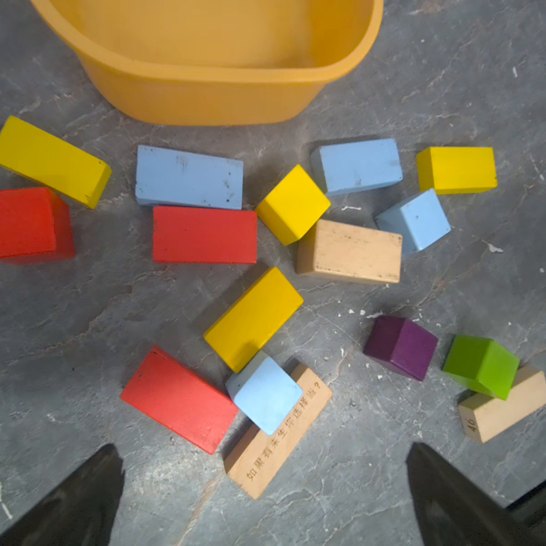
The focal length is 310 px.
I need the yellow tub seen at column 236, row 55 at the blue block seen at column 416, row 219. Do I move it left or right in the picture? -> Right.
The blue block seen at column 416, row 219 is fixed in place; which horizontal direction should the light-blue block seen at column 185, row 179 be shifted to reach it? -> Right.
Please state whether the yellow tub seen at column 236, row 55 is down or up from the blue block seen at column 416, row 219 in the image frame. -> Up.
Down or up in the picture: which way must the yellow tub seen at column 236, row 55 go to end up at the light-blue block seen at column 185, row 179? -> Down.
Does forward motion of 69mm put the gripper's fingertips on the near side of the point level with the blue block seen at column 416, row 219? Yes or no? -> Yes.
